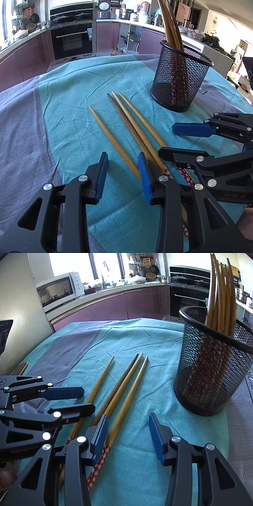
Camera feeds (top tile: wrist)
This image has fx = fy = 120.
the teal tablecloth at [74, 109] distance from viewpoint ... 7 inches
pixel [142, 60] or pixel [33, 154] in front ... pixel [33, 154]
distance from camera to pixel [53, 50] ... 61 inches
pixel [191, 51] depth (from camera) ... 6 inches
